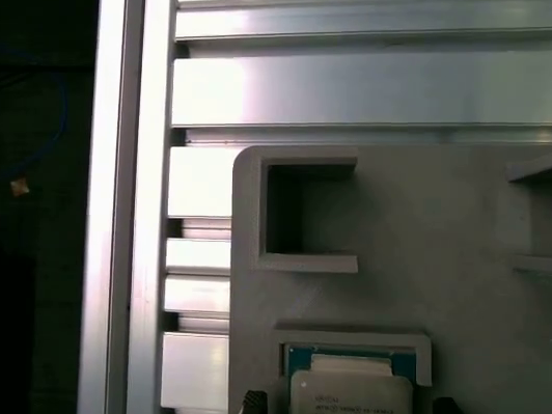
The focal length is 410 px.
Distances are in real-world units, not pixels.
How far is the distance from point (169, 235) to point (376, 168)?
0.299 feet

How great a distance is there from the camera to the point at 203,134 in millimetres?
180

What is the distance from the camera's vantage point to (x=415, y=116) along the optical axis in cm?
16.8

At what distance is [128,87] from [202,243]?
0.08m

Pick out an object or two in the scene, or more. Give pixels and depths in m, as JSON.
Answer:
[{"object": "cpu", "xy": [350, 411], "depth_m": 0.137}, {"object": "table", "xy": [358, 84], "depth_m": 0.172}, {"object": "grey holder", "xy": [410, 239], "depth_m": 0.159}]

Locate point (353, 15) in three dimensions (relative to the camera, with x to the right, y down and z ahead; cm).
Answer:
(3.3, -8.2, 17.4)

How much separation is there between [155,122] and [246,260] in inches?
2.87

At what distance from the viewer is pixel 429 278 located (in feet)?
0.52

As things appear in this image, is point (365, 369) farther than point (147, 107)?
No

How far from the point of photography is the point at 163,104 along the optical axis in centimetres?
17.9

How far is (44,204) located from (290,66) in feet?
3.43

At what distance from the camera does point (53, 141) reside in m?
1.04

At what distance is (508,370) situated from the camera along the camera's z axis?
0.15 meters

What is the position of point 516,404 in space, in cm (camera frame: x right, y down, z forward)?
(8.9, 7.3, 15.1)

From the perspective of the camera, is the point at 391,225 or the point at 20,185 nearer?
the point at 391,225

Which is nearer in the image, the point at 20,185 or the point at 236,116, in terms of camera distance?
the point at 236,116

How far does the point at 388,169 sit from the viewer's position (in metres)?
0.16

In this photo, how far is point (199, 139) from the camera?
7.09 inches
